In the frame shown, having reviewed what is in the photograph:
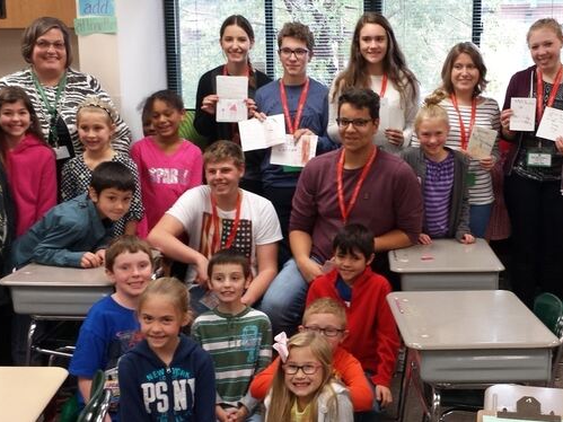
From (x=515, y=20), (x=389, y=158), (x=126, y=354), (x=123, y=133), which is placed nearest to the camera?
(x=126, y=354)

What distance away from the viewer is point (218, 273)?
280 cm

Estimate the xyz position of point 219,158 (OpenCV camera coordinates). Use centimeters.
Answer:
(-27, -23, 321)

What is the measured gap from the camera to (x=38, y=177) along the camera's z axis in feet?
11.6

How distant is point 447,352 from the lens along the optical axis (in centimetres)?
226

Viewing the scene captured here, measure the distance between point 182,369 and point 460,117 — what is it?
81.4 inches

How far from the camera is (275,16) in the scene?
16.5 ft

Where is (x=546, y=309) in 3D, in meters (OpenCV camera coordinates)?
(0.99, 0.37, 2.75)

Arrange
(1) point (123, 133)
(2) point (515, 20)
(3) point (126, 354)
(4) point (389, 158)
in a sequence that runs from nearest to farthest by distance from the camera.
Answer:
(3) point (126, 354) → (4) point (389, 158) → (1) point (123, 133) → (2) point (515, 20)

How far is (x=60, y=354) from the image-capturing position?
9.97 feet

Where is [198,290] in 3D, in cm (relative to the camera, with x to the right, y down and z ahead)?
(-36, 35, 324)

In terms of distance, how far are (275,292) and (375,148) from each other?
31.0 inches

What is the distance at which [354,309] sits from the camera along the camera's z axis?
2.92 m

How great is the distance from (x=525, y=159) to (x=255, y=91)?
148 cm

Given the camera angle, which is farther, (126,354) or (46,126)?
(46,126)

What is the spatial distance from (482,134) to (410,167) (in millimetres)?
457

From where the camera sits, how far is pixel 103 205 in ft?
10.6

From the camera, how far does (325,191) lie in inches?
130

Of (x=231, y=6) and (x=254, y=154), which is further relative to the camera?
(x=231, y=6)

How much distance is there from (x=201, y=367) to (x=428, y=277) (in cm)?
104

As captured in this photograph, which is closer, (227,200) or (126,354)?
(126,354)

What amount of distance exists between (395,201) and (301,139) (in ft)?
2.18

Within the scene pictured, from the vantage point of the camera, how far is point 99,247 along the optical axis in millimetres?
3259
